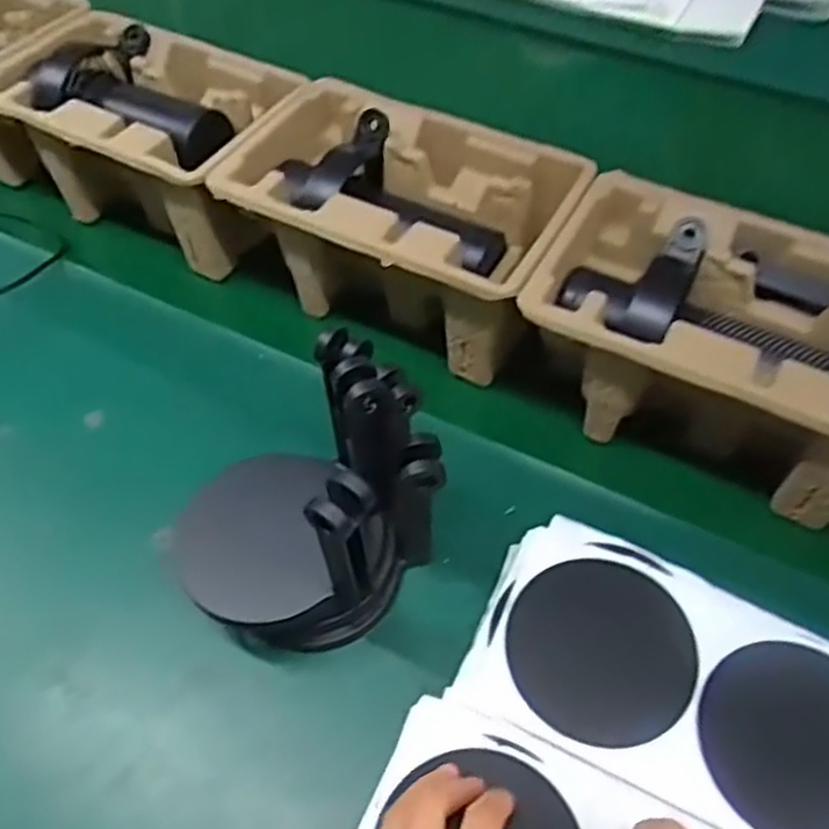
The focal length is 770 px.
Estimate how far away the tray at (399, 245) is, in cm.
54.9
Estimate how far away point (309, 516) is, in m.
0.354
